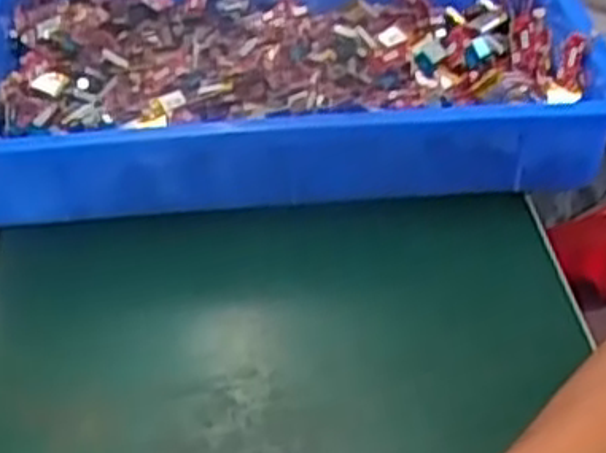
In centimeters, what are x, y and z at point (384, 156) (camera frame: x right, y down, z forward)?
(4.3, -3.7, 55.6)

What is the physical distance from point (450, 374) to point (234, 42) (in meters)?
0.274

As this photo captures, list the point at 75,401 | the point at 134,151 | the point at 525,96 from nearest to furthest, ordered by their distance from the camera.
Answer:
the point at 75,401
the point at 134,151
the point at 525,96

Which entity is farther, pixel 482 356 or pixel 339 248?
pixel 339 248

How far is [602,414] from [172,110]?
0.296 metres

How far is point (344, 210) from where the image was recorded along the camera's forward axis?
579 millimetres

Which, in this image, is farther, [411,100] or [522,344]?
[411,100]

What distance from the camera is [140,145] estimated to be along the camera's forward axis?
1.761ft

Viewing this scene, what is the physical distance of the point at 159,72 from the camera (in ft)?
2.132

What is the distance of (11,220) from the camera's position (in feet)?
1.864

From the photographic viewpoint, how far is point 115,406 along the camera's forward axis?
0.479 metres

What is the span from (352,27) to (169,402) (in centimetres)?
29.4

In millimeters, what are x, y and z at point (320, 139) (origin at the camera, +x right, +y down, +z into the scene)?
(9, -45, 543)

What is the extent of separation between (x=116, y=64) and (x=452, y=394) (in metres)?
0.301

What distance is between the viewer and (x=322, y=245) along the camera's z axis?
569 mm

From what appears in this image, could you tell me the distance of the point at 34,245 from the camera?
1.856 ft

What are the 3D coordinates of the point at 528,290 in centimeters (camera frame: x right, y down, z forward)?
(11.5, 3.2, 53.8)

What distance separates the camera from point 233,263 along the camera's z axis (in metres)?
0.559

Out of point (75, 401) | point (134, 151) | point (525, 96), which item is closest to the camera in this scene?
point (75, 401)

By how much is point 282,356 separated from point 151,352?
65 millimetres

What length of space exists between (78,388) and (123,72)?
0.230m

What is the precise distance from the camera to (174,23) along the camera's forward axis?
27.76 inches
